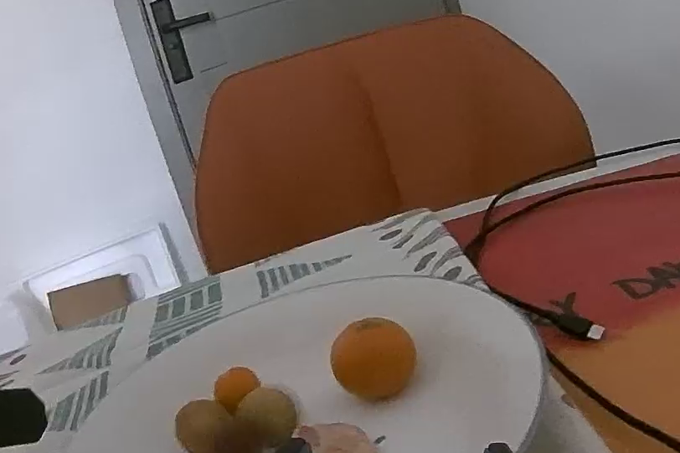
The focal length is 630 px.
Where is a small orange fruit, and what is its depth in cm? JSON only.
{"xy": [373, 357], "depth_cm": 27.4}
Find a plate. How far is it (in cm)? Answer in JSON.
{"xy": [475, 392], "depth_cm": 24.9}
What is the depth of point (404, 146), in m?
0.78
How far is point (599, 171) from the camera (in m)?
0.55
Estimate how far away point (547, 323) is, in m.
0.33
